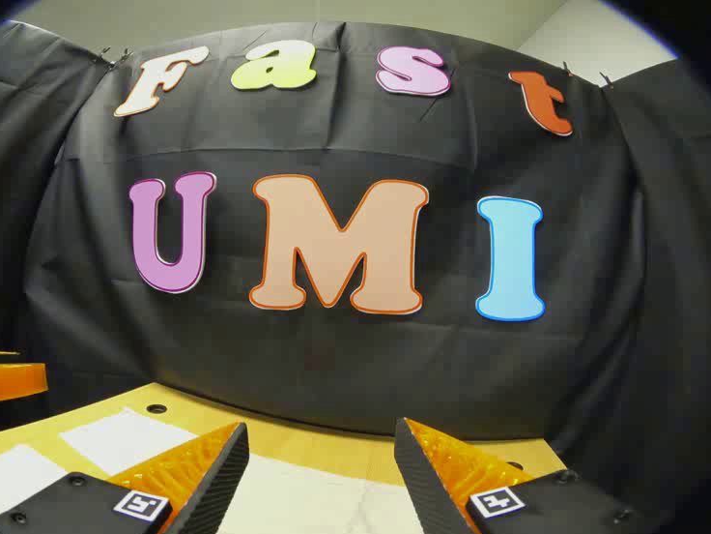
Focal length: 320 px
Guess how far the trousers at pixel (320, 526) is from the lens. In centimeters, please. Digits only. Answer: 29.5
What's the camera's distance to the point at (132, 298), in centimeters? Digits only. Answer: 62.2
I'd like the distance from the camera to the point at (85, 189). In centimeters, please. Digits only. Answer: 61.3
